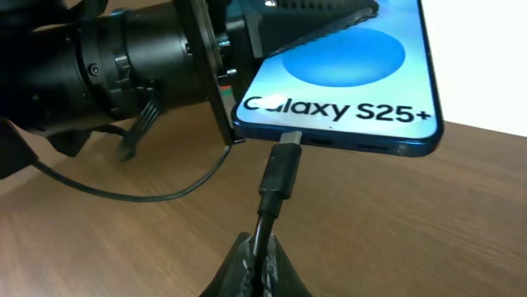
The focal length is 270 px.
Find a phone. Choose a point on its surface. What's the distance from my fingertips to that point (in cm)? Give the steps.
Where the fingertips would meet: at (260, 246), depth ≈ 9.5 cm
Phone: at (344, 90), depth ≈ 10.8 cm
Ahead = object depth - fingertip depth = 10.8 - 9.5 = 1.3 cm
Right of the fingertips ≈ 3.4 cm
Down from the fingertips ≈ -5.8 cm
Distance = √(ahead² + right² + down²) = √(1.3² + 3.4² + (-5.8)²) = 6.8 cm
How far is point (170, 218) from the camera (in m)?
0.45
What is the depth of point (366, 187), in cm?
41.8
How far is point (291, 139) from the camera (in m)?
0.10
